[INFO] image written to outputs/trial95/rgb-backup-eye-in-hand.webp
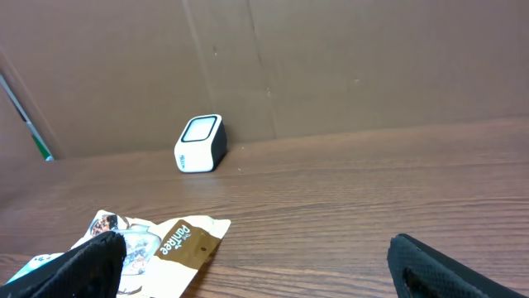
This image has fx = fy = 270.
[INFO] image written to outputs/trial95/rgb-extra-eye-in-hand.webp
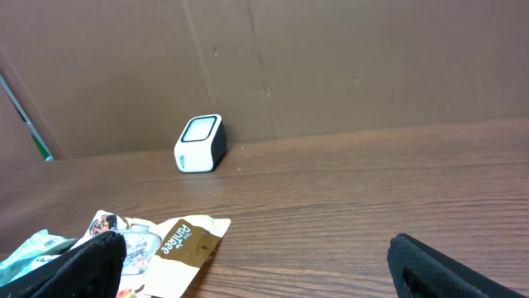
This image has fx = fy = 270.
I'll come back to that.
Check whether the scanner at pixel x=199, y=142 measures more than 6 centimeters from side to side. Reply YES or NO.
YES
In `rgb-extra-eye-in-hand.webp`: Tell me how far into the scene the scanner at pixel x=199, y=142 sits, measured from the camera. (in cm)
56.6 centimeters
